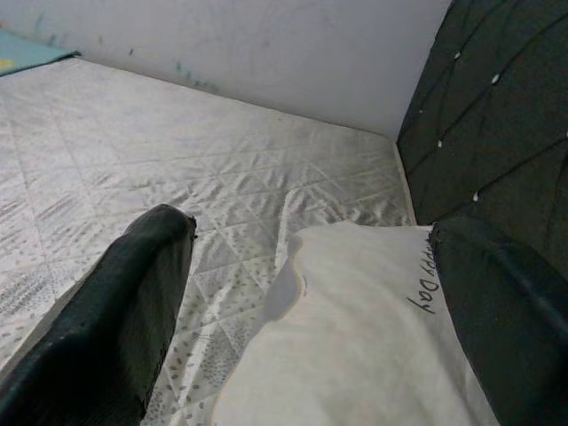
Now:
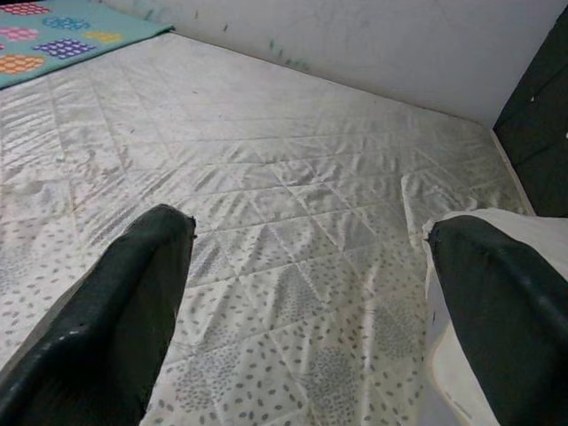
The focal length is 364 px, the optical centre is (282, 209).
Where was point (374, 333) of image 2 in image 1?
[202, 360]
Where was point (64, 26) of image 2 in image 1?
out of view
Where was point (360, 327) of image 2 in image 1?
[189, 355]
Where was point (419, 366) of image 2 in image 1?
hidden
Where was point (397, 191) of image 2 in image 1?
[277, 207]
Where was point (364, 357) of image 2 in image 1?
[183, 387]
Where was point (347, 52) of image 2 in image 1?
[252, 72]
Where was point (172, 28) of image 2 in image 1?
[77, 53]
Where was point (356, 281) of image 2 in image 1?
[200, 305]
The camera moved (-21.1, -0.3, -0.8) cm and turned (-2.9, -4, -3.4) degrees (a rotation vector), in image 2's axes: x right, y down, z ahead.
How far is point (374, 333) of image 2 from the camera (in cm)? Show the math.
Same point in image 1: (202, 360)
Lens distortion: small
Corrected for the turn = (202, 360) rotated by (2.9, 4, 3.4) degrees = (222, 333)
Parallax in x = 222 - 374 = -152 px
Pixels from centre = 222 - 282 = -60 px
Depth = (focal length × move right - pixels from centre × move ahead) / parallax = (364 × (-21.1) - (-60) × (-0.8)) / (-152) = (-7680.4 - 48) / (-152) = -7728.4 / (-152) = 50.8 cm
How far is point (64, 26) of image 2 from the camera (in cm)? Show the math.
Same point in image 1: out of view, so can't triangulate
Estimated depth ≈ 117.8 cm
